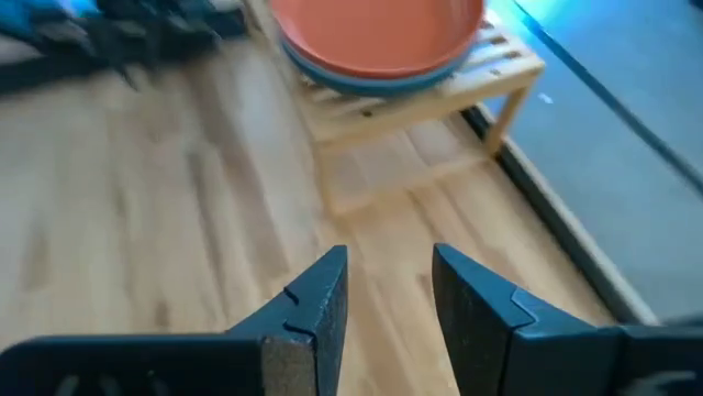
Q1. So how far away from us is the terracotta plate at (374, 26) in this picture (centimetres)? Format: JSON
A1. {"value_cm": 34.6}

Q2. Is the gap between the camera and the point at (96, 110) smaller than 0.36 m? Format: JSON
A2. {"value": false}

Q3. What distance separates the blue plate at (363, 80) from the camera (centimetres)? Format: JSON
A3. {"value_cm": 29.3}

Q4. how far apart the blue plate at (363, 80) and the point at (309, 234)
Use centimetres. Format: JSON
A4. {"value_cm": 22.5}

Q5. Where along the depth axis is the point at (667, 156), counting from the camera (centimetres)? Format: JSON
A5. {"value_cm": 158.4}

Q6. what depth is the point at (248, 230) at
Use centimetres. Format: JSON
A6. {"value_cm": 45.6}

